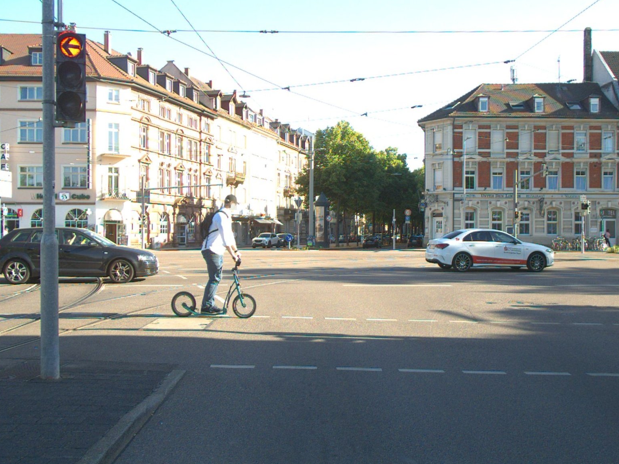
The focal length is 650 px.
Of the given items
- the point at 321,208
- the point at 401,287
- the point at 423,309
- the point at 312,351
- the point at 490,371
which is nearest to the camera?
the point at 490,371

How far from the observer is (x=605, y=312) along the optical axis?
39.6 feet

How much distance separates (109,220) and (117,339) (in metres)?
52.5

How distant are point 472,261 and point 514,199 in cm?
3262

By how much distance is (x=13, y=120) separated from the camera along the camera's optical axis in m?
57.3

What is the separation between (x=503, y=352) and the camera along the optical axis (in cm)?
811

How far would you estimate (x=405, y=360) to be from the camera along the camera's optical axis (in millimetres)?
7487

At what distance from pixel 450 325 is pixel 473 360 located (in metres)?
2.63

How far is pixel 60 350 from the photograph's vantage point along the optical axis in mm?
6205

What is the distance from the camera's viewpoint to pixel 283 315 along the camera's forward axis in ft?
36.3

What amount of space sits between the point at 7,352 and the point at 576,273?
737 inches

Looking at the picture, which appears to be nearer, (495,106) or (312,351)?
(312,351)

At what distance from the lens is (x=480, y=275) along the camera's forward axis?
20.5 metres

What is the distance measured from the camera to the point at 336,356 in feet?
25.0

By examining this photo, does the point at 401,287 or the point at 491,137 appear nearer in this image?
the point at 401,287

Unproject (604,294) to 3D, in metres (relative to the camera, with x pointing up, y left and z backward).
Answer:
(-1.40, -6.87, -15.00)

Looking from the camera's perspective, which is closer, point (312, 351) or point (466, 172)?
point (312, 351)

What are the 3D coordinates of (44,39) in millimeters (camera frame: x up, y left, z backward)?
(1708, 2463, -6041)

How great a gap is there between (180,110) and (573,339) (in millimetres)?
63507

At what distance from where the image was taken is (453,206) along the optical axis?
57.7 meters

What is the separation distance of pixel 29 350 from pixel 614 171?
5932 cm

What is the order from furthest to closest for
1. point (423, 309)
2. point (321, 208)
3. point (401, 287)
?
point (321, 208) → point (401, 287) → point (423, 309)

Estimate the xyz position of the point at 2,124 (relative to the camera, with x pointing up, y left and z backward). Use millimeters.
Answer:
(9022, 27014, -57281)
